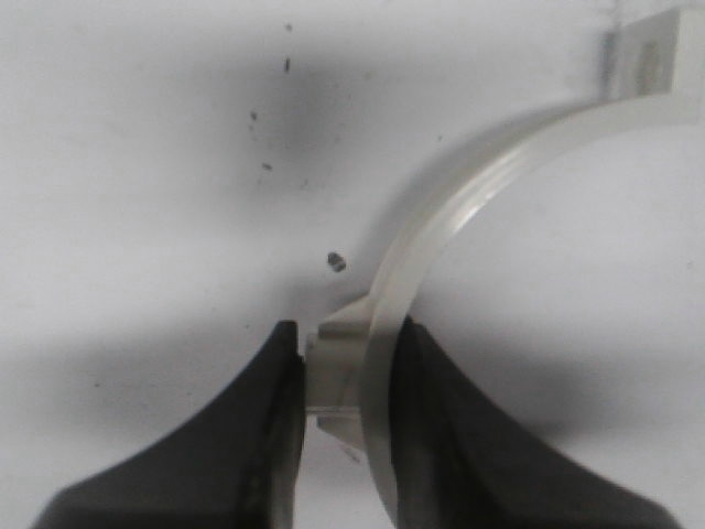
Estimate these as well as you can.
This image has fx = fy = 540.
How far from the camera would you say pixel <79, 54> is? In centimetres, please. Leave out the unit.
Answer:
12.3
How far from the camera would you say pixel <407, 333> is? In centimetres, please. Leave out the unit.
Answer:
11.9
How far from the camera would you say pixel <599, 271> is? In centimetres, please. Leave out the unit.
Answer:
13.9
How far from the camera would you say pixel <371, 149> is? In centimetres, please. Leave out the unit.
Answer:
13.0
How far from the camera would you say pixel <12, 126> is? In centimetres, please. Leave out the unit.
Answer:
12.5
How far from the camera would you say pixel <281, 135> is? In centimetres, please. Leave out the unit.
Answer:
12.9
